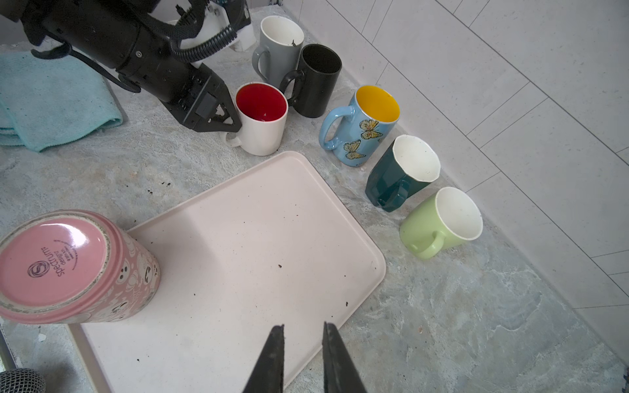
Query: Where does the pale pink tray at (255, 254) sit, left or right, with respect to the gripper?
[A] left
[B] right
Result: [A]
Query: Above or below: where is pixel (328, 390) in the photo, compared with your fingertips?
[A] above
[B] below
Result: [B]
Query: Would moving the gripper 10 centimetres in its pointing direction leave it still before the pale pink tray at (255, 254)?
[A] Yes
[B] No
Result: [A]
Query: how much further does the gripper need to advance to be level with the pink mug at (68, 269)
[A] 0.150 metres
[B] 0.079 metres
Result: [B]
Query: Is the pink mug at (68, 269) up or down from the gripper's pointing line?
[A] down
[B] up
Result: [A]
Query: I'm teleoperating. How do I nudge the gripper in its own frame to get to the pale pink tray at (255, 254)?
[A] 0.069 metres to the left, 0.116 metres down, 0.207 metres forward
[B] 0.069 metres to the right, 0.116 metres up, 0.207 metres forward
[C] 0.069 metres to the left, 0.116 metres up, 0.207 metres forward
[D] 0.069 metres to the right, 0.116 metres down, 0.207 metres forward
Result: [A]
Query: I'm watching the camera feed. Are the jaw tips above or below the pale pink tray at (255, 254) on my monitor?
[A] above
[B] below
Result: [B]
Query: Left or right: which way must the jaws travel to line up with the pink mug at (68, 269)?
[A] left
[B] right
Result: [A]
